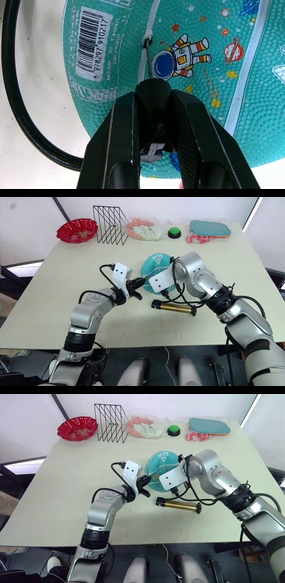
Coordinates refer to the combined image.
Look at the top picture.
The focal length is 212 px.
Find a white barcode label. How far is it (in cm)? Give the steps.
Location: (91, 37)
Opposite edges: (85, 79), (97, 10)
Apparent span = sqrt((97 - 85)**2 + (79 - 10)**2) = 70 px
Real span ~ 3.3 cm
Distance = focal length * real span / apparent span = 212 * 3.3 / 70 = 10.0 cm
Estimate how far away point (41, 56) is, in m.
0.17
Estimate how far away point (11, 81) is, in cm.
12.5
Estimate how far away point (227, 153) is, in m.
0.06
